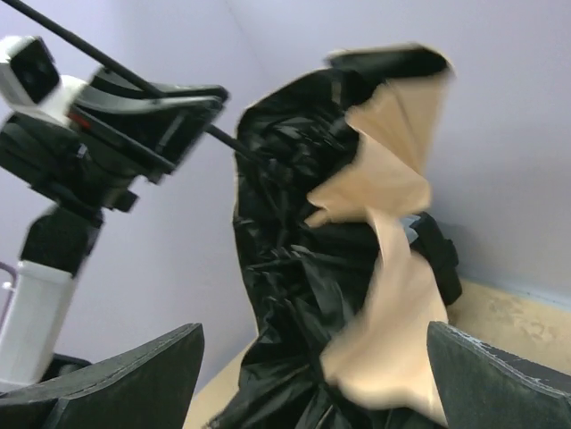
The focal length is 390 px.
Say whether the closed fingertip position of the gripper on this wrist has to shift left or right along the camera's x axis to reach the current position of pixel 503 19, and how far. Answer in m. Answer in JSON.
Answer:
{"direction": "right", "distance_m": 0.258}

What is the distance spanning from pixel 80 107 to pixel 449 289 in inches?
26.85

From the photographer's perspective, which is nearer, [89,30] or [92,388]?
[92,388]

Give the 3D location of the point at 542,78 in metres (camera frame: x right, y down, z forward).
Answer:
(0.320, -0.169, 0.453)

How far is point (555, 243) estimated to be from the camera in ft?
1.879

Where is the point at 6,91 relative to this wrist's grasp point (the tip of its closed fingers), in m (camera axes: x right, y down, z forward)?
(-0.229, -0.135, 0.179)

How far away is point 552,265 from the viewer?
0.604 m

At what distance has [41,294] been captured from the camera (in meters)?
0.437

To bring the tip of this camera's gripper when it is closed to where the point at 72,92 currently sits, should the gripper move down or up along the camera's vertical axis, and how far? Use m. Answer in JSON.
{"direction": "up", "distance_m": 0.144}

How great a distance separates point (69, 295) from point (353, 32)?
0.579 m

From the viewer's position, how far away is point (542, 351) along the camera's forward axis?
586 millimetres

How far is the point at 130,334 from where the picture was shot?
0.893m

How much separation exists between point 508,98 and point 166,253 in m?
0.739

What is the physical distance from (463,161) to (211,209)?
57.0cm

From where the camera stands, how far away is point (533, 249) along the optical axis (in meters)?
0.616

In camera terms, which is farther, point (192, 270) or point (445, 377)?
point (192, 270)

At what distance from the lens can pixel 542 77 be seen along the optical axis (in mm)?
453

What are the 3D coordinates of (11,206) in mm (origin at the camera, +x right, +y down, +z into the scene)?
(-511, -15, 764)

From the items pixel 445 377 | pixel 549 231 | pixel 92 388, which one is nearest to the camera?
pixel 92 388

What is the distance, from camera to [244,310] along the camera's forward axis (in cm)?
101.7

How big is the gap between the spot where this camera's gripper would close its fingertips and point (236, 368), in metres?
0.894

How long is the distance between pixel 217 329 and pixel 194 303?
0.097m

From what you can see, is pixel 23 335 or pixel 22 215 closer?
pixel 23 335

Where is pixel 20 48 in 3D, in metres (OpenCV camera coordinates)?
(-0.206, -0.129, 0.319)

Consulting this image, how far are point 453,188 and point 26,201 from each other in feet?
2.633

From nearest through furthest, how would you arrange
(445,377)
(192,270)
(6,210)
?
(445,377)
(6,210)
(192,270)

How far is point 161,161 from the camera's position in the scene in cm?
35.5
